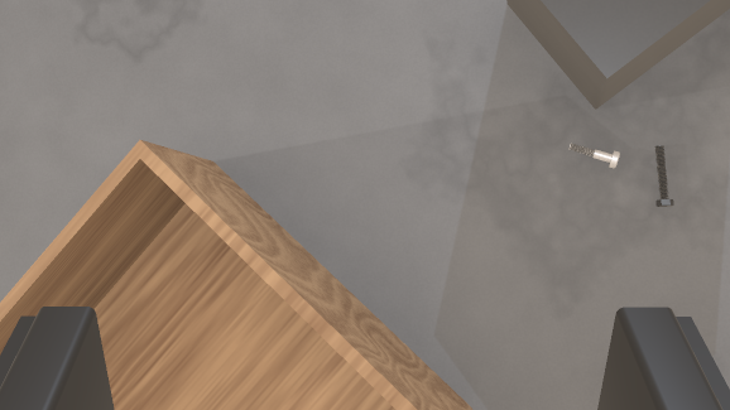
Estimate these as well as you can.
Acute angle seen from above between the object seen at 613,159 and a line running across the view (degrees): 19
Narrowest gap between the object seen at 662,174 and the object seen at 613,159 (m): 0.011
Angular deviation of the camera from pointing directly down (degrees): 12
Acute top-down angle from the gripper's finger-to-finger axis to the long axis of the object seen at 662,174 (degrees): 87
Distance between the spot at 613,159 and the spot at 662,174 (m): 0.016
